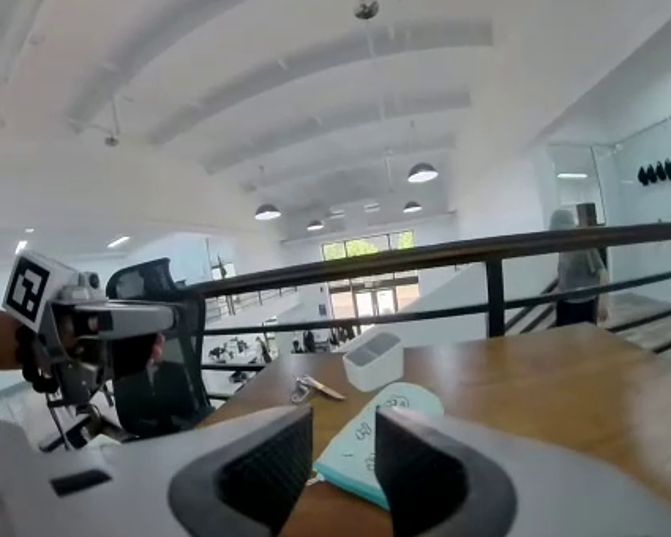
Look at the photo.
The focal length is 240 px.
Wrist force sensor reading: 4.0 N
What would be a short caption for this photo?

Gripper above table near balcony railing

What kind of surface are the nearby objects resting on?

A brown wooden tabletop

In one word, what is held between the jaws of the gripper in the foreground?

Nothing

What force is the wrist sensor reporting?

The wrist sensor is reporting a force of 4.0 N.

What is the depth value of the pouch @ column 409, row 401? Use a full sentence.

The range from the camera to the pouch @ column 409, row 401 is 0.30 m.

